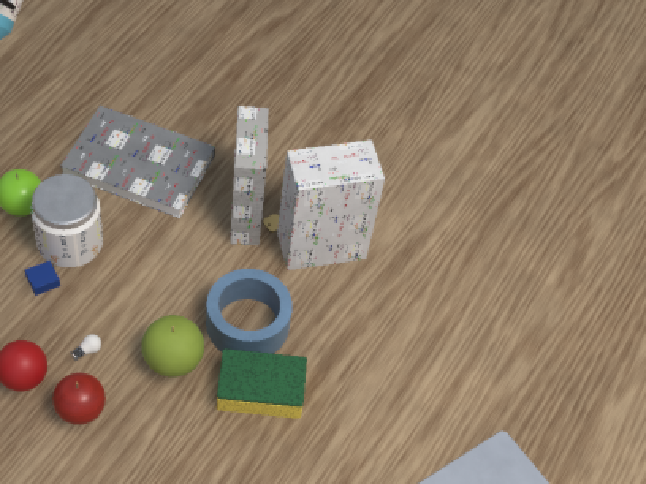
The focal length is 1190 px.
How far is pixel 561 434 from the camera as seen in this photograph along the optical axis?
57.12 inches

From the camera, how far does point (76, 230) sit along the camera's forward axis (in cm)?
145.6

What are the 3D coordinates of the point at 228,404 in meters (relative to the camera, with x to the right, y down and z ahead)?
(-0.112, 0.193, 1.405)

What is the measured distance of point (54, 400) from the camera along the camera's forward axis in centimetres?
136.4

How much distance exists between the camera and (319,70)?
1.757 meters

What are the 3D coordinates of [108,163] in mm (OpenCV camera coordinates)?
(-288, -105, 1595)

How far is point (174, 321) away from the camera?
4.623 feet

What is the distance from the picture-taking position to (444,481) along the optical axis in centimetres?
138.5

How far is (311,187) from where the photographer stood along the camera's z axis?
1.412 meters

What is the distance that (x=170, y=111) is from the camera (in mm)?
1684

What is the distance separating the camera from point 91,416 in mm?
1364
